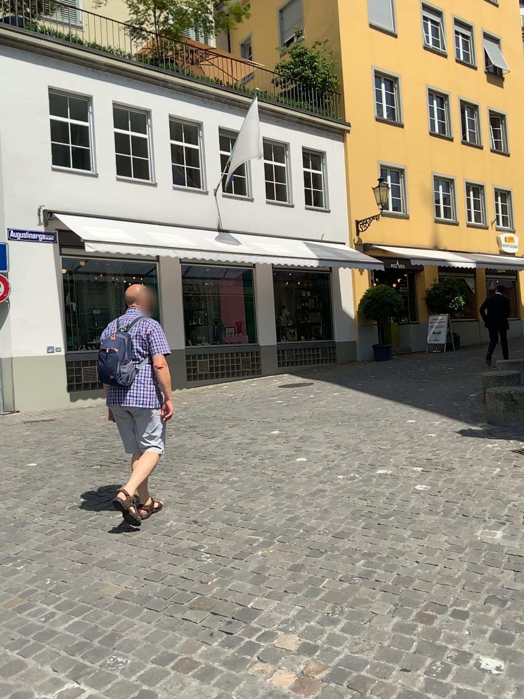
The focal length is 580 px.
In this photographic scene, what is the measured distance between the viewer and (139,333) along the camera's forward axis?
13.0 feet

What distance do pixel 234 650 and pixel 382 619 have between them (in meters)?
0.66

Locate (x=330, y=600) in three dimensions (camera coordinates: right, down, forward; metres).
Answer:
(0.32, 1.20, 2.76)

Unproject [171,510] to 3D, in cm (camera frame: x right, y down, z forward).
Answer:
(-66, 118, 420)

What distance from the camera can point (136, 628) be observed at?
2.61m

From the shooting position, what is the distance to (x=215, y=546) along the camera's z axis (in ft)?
11.5

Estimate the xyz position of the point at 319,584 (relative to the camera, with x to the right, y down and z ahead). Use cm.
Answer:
(28, 119, 293)

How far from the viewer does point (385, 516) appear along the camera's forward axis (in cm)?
381

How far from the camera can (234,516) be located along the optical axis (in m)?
3.97

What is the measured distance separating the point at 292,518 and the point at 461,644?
161 centimetres

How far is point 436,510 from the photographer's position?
3885 mm

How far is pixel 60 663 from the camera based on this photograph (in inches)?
94.1

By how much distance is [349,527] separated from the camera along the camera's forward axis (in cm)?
365

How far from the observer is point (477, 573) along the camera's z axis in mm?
2977

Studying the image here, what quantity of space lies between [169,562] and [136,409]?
3.72ft
